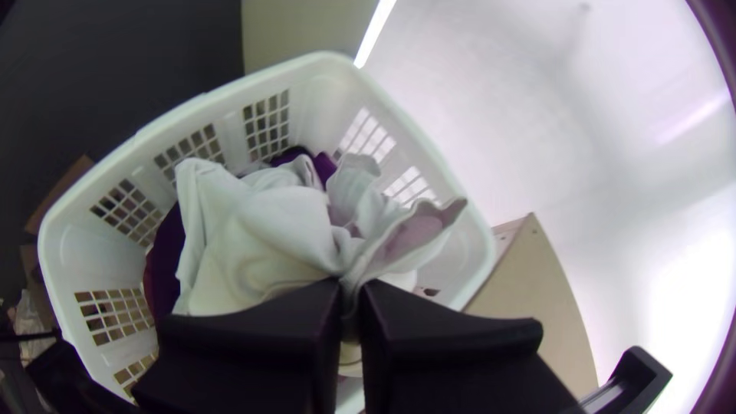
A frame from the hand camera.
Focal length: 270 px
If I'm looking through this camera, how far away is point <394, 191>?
436 millimeters
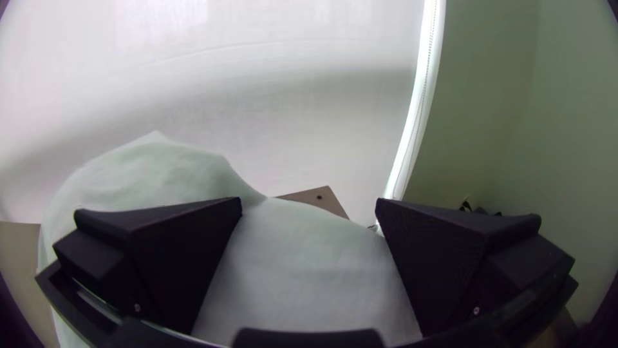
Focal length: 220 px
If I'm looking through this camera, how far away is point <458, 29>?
337 millimeters
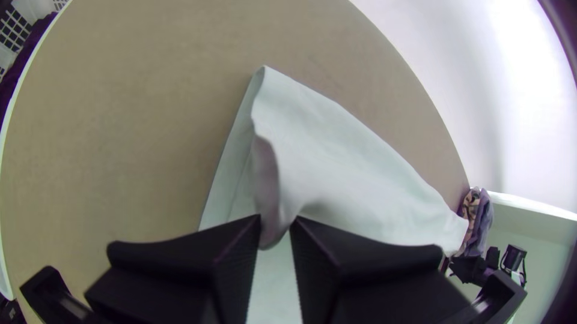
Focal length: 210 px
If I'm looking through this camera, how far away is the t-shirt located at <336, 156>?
208 millimeters
